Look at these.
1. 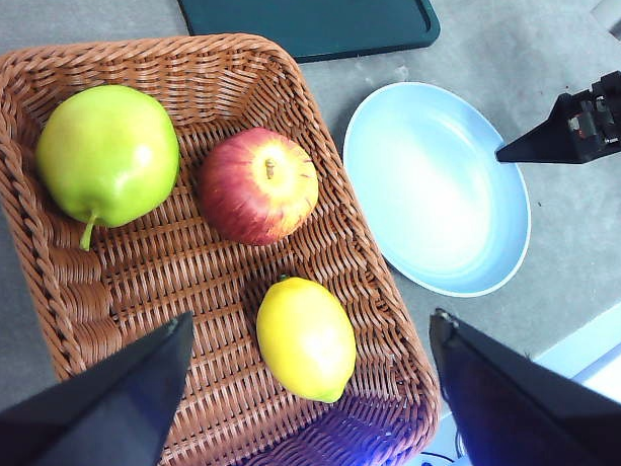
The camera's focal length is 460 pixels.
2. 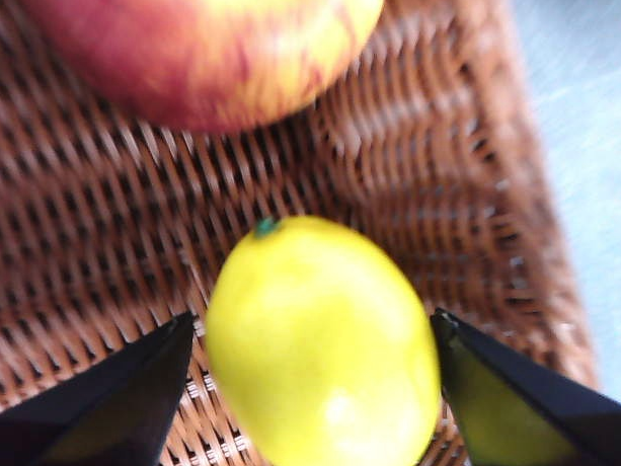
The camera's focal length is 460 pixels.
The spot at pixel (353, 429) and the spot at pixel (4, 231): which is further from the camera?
Between the spot at pixel (353, 429) and the spot at pixel (4, 231), the more distant from the lens is the spot at pixel (4, 231).
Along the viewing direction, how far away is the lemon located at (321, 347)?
From where the picture was taken, the lemon located at (321, 347) is about 10.4 centimeters away.
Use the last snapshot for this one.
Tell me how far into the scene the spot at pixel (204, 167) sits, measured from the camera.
The distance from the camera to the spot at pixel (204, 167) comes out to 14.4 centimeters.
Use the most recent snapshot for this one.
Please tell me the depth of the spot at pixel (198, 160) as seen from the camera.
The spot at pixel (198, 160) sits 14.4 centimeters from the camera.
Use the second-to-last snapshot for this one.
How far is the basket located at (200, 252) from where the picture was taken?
The basket located at (200, 252) lies at roughly 31.1 centimeters from the camera.
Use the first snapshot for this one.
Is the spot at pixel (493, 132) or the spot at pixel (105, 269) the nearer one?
Checking the spot at pixel (493, 132) against the spot at pixel (105, 269), the one with less depth is the spot at pixel (105, 269).
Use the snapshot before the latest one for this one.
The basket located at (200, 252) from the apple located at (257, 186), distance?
The distance of the basket located at (200, 252) from the apple located at (257, 186) is about 7.4 centimeters.
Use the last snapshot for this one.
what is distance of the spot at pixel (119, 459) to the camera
Along the camera's viewing axis, the spot at pixel (119, 459) is 9.1 centimeters out.
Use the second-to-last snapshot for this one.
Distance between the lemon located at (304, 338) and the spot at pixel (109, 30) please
The real-world distance between the lemon located at (304, 338) and the spot at pixel (109, 30) is approximately 27.1 centimeters.
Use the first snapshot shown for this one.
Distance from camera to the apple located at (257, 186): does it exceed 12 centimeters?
Yes.
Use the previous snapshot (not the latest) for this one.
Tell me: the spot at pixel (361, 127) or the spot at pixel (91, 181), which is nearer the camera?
The spot at pixel (361, 127) and the spot at pixel (91, 181) differ in depth, and the closer of them is the spot at pixel (91, 181).
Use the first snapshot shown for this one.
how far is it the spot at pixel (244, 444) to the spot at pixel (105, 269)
A string stretched from the spot at pixel (244, 444) to the spot at pixel (105, 269) would measure 13.8 centimeters.
